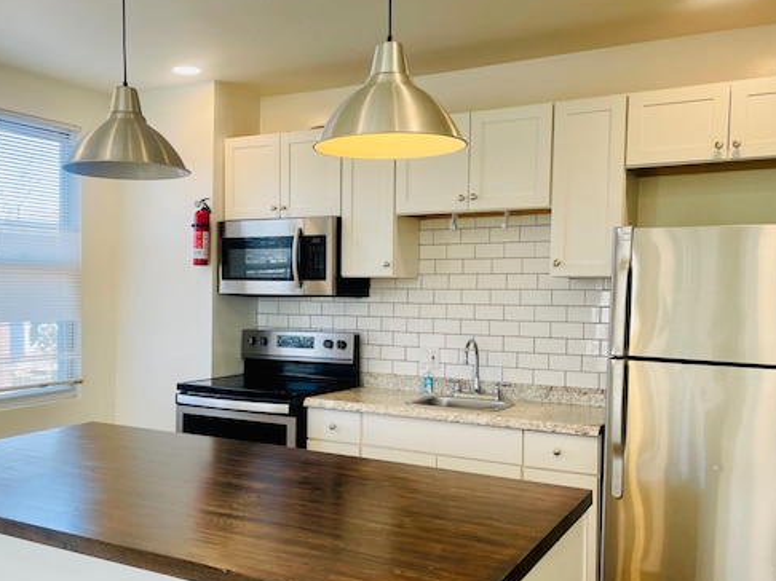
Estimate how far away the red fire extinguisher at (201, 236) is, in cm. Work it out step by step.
Opposite edges: (202, 198), (199, 266)
Real span ≈ 36.8 cm
Apparent span = sqrt((202 - 199)^2 + (266 - 198)^2) = 68 px
Focal length ≈ 730 px
Distance = focal length * real span / apparent span = 730 * 36.8 / 68 = 395.1 cm
